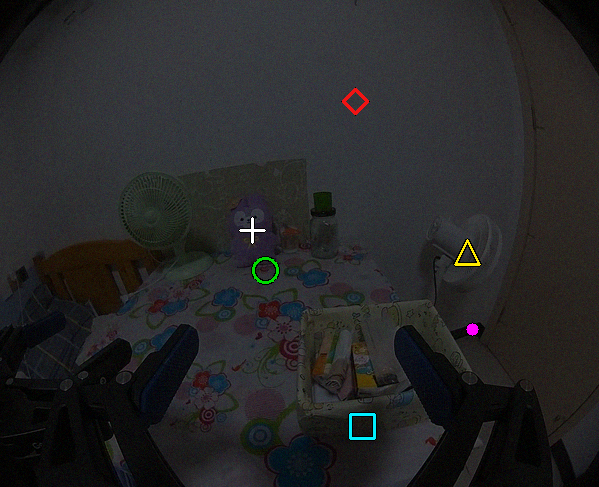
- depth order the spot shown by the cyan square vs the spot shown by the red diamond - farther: The spot shown by the red diamond.
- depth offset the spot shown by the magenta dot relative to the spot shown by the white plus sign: 444 mm.
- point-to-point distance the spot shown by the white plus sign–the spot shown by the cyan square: 566 mm.
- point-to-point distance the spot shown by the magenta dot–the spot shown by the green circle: 1335 mm.
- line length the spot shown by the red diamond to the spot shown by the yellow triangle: 612 mm.
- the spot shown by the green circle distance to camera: 652 mm.
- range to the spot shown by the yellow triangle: 648 mm.
